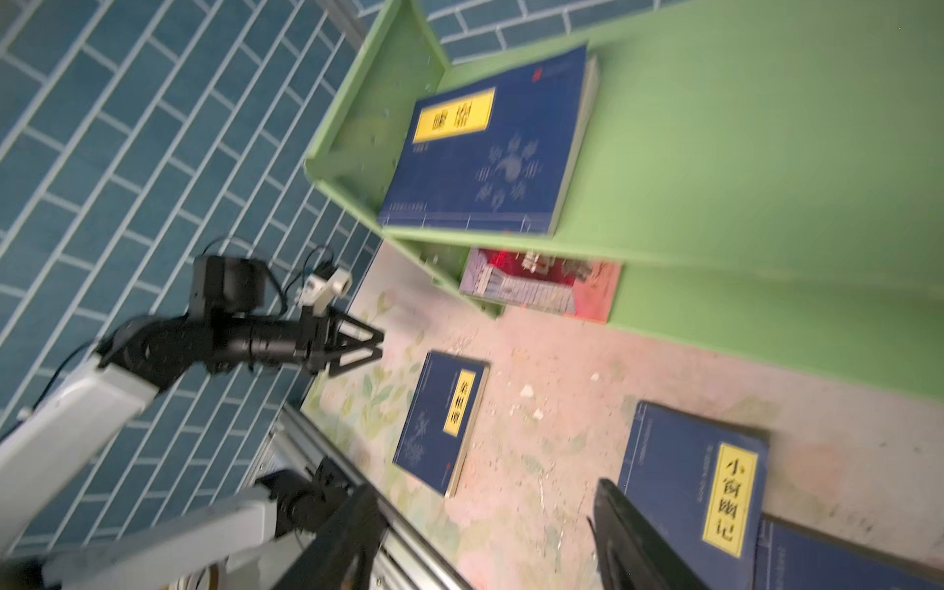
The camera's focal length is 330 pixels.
Looking down the gripper's axis, the fingertips are behind the dark blue book at pixel (801, 562) by 10.4 cm.
Aligning the claw with the dark blue book at pixel (801, 562) in the gripper's frame takes 28.9 cm to the right and 23.5 cm down.
